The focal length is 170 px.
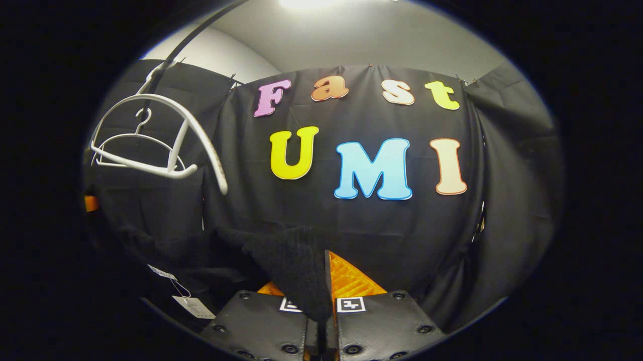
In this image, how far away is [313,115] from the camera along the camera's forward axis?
2.572 feet

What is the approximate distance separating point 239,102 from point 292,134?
629 mm

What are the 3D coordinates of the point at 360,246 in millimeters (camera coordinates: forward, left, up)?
(624, -161, -299)

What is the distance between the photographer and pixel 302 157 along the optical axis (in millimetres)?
781

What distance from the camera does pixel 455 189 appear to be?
19.45 inches

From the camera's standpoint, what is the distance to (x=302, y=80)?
841 mm

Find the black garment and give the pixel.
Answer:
(291, 261)

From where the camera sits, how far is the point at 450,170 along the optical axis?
1.668 ft

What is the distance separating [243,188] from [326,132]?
59.6 cm

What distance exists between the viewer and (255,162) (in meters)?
0.859

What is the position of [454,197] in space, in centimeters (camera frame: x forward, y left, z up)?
(50.0, -54.2, -6.3)

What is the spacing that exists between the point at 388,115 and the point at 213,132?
1.163 m

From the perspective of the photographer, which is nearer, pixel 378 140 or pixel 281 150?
pixel 378 140

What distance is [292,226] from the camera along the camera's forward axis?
74.6 cm

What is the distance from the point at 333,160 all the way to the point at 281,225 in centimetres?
44.3

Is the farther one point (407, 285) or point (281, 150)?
point (281, 150)

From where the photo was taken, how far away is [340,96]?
0.748 meters

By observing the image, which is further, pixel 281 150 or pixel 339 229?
pixel 281 150
